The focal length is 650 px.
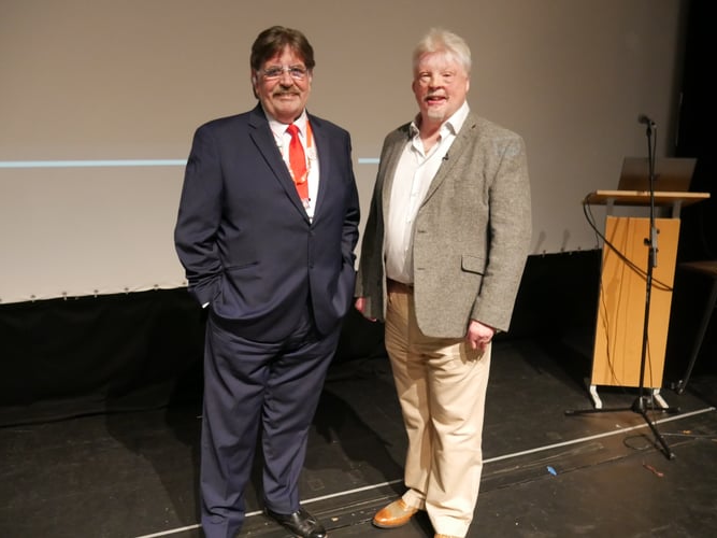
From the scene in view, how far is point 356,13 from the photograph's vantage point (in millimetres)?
3452

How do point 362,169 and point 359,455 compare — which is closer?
point 359,455

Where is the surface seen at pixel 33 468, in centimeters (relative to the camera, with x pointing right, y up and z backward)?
(-138, -85, -280)

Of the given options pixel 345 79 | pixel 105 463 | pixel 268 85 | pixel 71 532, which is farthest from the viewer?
pixel 345 79

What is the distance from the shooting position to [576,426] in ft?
10.4

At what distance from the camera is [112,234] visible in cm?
318

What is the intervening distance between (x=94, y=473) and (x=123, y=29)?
6.44 ft

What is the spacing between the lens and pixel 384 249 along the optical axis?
217 centimetres

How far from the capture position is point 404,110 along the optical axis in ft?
12.1

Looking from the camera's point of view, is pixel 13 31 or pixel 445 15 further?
pixel 445 15

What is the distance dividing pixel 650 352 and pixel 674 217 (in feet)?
2.29

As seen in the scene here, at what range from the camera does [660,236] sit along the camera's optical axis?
3237 mm

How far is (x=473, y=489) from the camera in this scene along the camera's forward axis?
2.23 metres

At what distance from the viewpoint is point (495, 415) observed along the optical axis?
330cm

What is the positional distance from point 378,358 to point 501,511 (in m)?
1.64

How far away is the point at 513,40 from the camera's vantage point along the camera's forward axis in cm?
393

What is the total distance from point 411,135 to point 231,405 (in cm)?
106

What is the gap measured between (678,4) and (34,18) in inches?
156

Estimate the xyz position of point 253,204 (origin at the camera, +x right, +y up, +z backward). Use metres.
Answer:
(-0.31, 0.19, -1.95)

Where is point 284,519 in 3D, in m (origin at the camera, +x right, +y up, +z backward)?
(-0.27, -0.90, -2.35)

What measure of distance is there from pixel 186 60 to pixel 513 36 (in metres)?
1.97

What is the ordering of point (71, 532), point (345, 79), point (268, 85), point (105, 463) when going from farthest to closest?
1. point (345, 79)
2. point (105, 463)
3. point (71, 532)
4. point (268, 85)

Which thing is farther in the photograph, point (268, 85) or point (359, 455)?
point (359, 455)
